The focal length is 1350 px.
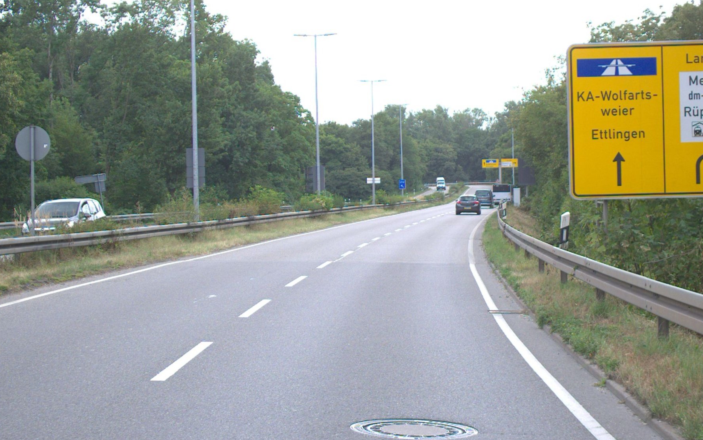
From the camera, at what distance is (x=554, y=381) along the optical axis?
1193 cm

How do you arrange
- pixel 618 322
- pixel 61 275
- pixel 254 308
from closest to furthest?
1. pixel 618 322
2. pixel 254 308
3. pixel 61 275

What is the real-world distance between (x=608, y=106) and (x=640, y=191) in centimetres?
131

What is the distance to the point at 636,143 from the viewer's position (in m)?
19.7

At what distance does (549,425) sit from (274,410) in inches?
78.9

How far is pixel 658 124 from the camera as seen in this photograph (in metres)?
19.7

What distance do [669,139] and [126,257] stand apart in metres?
13.5

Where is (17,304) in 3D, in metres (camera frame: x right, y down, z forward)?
(-4.63, 1.17, 18.73)

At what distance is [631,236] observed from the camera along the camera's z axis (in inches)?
1628

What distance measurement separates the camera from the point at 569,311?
16.4m

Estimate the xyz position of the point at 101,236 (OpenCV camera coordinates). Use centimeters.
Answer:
(-578, 37, 3120)

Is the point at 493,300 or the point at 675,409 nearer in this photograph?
the point at 675,409

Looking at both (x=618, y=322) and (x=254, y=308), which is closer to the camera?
(x=618, y=322)

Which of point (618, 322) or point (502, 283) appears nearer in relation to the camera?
point (618, 322)

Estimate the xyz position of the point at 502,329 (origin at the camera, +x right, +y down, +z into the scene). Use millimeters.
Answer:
(1862, 1339, 16634)

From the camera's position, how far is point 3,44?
2919 inches

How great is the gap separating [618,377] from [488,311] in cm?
790

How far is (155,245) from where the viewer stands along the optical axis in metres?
35.7

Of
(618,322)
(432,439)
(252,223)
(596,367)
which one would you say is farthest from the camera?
(252,223)

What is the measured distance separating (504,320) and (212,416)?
865 cm

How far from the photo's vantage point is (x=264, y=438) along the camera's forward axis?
8852mm

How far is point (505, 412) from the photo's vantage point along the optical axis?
10119 millimetres

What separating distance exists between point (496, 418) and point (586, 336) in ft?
13.7
